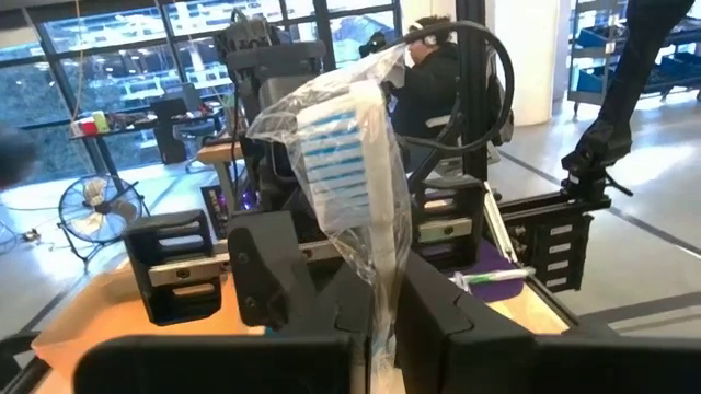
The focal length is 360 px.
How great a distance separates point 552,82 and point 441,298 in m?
4.964

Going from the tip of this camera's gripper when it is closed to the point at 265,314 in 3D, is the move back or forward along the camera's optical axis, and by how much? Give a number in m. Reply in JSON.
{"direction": "forward", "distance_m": 0.053}

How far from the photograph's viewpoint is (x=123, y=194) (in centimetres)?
305.0

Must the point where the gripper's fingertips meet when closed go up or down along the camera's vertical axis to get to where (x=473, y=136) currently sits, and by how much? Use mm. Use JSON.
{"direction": "up", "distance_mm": 132}

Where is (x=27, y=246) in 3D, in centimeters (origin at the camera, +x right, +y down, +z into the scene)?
(-282.0, 40.2, 304.9)

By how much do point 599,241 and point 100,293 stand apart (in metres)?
2.388

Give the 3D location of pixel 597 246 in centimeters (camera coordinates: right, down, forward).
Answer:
(141.0, 26.7, 202.6)

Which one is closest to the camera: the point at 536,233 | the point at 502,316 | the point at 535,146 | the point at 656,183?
the point at 502,316

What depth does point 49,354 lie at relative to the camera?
18.70 inches

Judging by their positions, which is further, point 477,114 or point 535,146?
point 535,146

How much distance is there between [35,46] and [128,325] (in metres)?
4.802

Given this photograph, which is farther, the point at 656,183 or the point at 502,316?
the point at 656,183

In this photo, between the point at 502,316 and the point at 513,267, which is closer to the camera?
the point at 502,316

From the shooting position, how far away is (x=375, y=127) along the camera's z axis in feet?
0.290

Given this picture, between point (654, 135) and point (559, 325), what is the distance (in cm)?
415.8

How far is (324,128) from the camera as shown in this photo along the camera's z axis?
0.304 feet

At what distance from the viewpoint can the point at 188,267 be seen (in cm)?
18.0

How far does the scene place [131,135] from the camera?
4.148 metres

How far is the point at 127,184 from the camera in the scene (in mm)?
3119

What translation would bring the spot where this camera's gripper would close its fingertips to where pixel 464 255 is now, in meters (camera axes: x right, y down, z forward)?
(0.057, 0.014, 0.104)

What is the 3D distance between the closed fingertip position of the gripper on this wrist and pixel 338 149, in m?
0.039

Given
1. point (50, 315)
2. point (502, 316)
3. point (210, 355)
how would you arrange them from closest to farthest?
point (210, 355)
point (502, 316)
point (50, 315)

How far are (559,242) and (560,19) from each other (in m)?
4.443

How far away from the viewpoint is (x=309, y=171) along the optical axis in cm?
9.5

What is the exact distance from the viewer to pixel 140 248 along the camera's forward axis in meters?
0.171

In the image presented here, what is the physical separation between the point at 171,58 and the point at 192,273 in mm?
4669

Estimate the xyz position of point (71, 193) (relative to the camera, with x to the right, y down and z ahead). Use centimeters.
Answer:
(-230.5, -6.0, 288.0)
